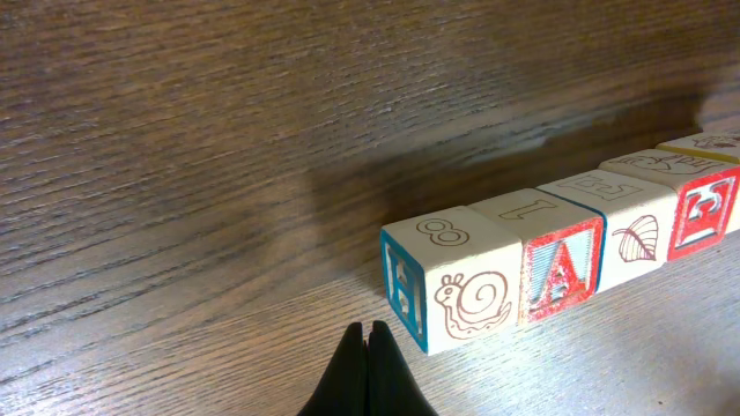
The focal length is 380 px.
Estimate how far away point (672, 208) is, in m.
0.120
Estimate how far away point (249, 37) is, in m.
0.091
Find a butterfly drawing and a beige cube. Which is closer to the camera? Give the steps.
Butterfly drawing: at (638, 243), depth ≈ 12.0 cm
Beige cube: at (451, 253), depth ≈ 9.9 cm
Comparison: 9.9 < 12.0
Answer: beige cube
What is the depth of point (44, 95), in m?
0.081
